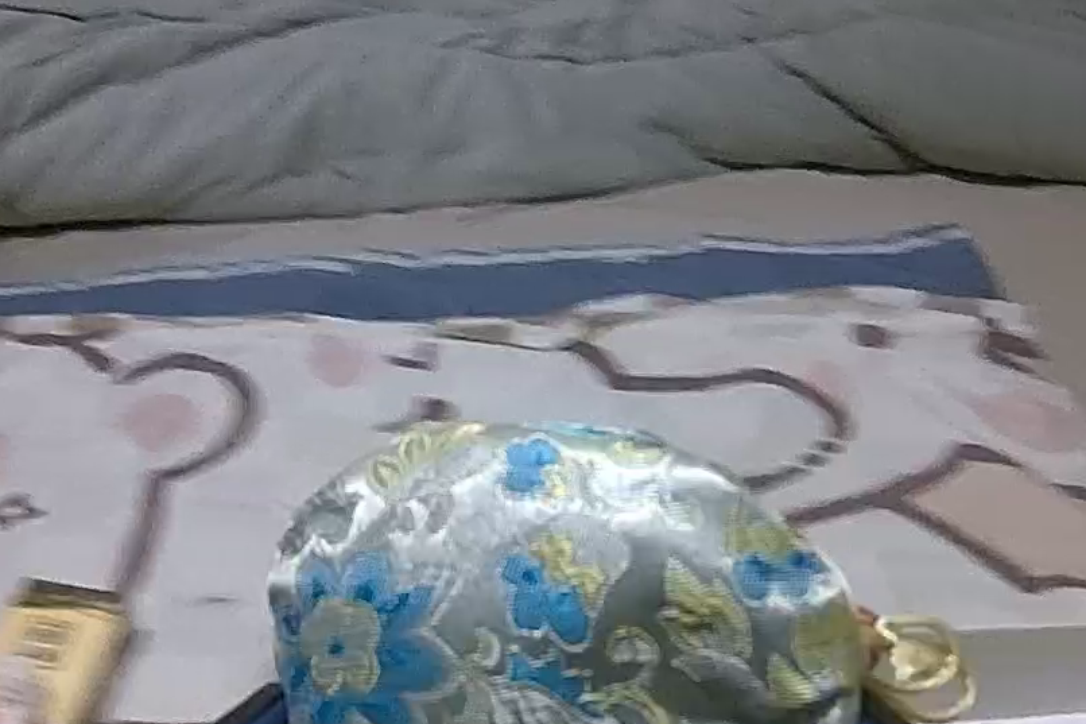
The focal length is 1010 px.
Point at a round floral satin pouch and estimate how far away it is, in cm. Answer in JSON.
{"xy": [565, 703], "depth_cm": 11.5}
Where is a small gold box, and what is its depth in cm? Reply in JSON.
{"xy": [46, 655], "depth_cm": 35.5}
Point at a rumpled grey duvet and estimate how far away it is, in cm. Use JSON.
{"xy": [524, 28], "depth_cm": 72.4}
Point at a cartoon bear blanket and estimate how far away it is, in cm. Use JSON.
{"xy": [174, 446], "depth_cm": 48.7}
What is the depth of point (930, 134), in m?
0.72
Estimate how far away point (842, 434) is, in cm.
48.6
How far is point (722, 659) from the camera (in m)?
0.11
